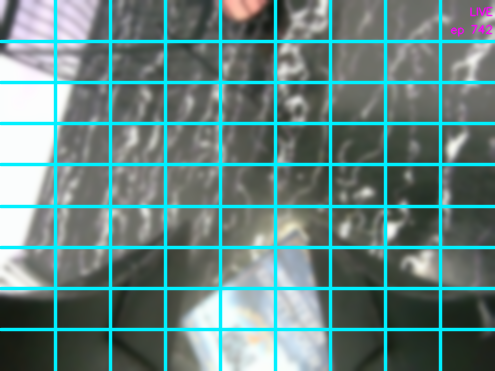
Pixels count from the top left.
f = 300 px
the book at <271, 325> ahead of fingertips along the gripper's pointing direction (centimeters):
2.5
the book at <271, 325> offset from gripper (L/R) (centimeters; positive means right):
2.6
